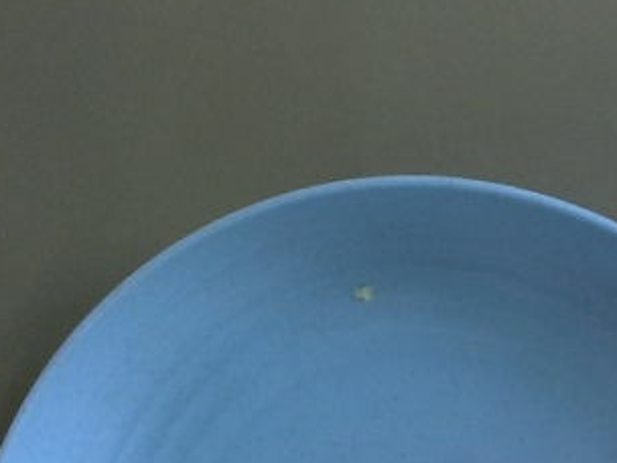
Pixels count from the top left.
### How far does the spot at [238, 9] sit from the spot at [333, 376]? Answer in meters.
about 0.103 meters

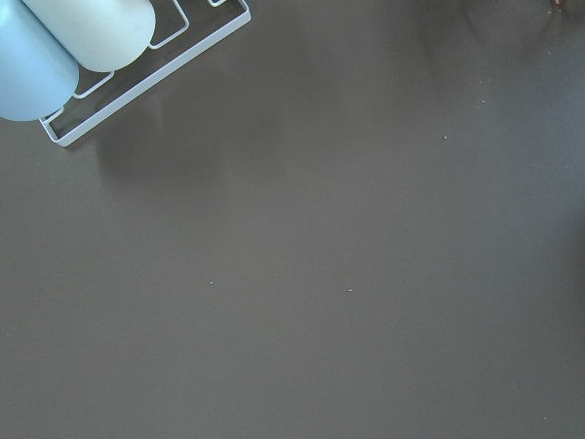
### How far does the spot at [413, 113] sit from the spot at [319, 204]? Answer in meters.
about 0.121 meters

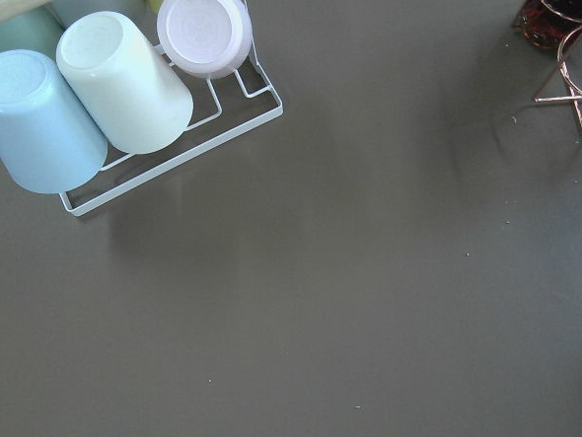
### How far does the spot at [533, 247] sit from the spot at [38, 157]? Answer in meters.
about 0.383 meters

